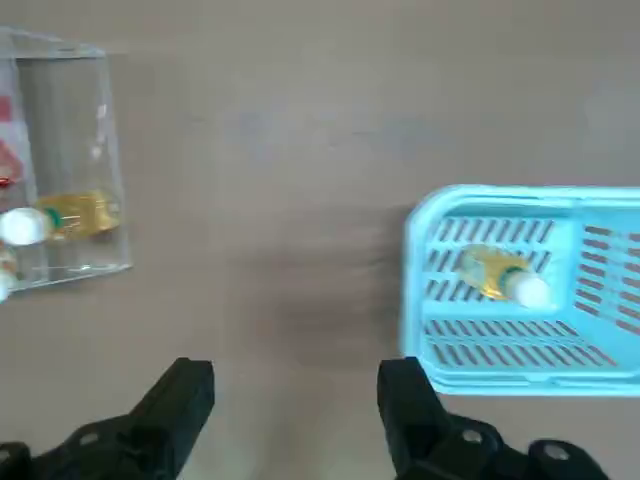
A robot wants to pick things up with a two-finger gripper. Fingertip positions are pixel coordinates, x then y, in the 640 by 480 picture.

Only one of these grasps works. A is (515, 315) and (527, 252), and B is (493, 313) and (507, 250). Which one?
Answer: A

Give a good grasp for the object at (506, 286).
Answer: [[505, 307], [533, 263]]

